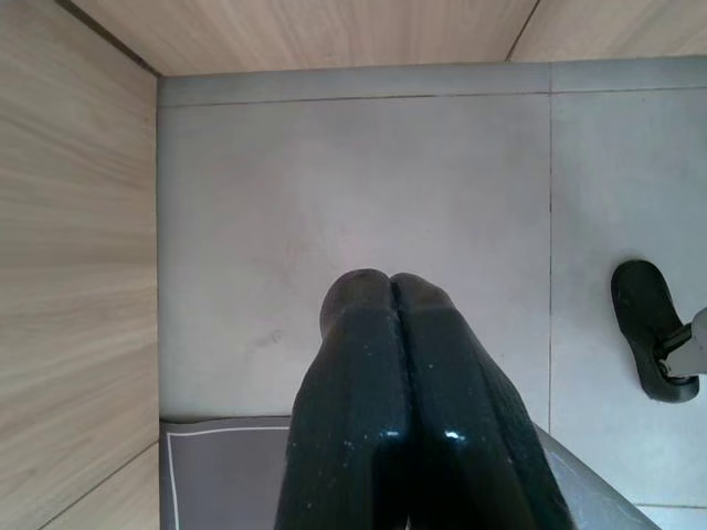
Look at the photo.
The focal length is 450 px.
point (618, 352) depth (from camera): 61.0 centimeters
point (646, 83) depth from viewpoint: 59.6 centimeters
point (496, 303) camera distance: 62.6 centimeters
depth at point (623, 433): 60.8 centimeters
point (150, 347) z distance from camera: 62.1 centimeters
